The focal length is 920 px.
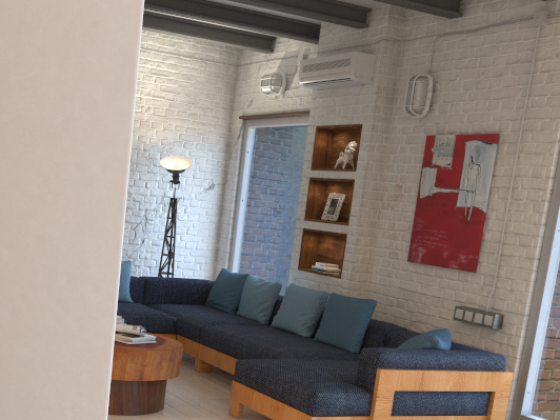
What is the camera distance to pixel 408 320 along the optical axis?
729cm

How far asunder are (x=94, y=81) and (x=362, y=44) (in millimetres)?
6535

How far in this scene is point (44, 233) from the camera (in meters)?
1.55

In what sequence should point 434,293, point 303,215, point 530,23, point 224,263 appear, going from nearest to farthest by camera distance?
point 530,23 < point 434,293 < point 303,215 < point 224,263

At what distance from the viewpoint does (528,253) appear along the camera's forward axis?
20.8 ft

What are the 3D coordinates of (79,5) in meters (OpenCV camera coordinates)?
(-0.33, -0.33, 1.56)

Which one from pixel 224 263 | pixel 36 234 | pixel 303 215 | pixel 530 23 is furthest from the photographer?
pixel 224 263

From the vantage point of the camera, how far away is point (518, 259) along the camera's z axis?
6417 mm

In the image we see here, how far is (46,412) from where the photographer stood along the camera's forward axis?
1561 millimetres

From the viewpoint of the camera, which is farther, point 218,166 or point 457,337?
point 218,166

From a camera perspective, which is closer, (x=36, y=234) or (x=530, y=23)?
(x=36, y=234)

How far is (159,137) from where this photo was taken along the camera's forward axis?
976 centimetres

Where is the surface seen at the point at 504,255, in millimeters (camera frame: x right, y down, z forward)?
(1528, 326, 6531)

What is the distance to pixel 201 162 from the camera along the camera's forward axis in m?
10.0

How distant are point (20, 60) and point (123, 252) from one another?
8.21 meters

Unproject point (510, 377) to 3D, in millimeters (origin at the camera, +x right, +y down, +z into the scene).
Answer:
(1487, 1082, 6019)

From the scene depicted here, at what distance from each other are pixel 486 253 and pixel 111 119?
5.38 m

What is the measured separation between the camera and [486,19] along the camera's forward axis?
7013 mm

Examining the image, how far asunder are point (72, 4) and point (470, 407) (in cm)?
487

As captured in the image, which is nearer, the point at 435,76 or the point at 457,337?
the point at 457,337

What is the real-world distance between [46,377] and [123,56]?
1.84 ft

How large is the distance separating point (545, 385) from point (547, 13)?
241 cm

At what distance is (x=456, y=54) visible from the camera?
7.24 meters
